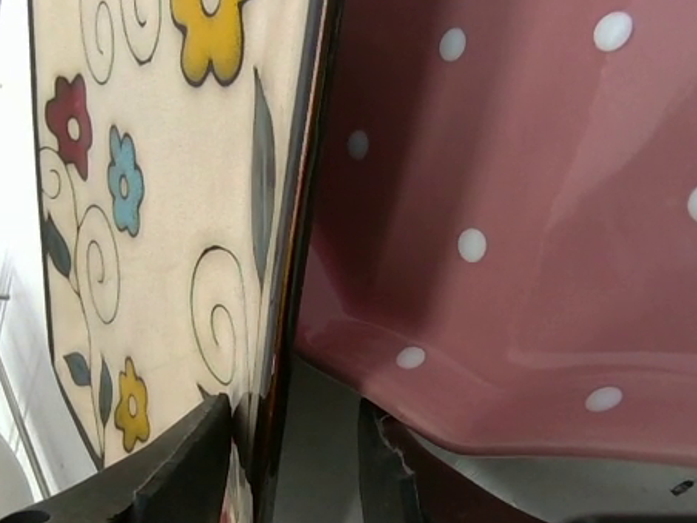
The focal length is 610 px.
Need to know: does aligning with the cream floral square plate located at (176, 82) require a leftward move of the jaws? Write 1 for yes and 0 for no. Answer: 1
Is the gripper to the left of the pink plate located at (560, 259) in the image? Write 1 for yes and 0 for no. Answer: 1
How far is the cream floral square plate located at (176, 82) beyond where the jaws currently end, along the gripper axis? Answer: Around 6.6 centimetres forward.
